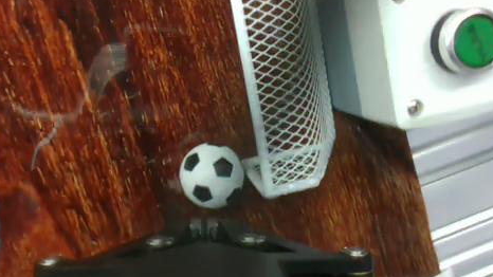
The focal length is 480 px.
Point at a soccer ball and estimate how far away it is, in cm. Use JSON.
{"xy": [211, 172], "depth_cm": 24.9}
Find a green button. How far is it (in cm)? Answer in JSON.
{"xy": [478, 36], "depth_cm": 20.6}
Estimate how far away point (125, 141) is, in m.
0.272
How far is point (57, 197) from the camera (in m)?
0.270
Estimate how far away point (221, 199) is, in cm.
25.2
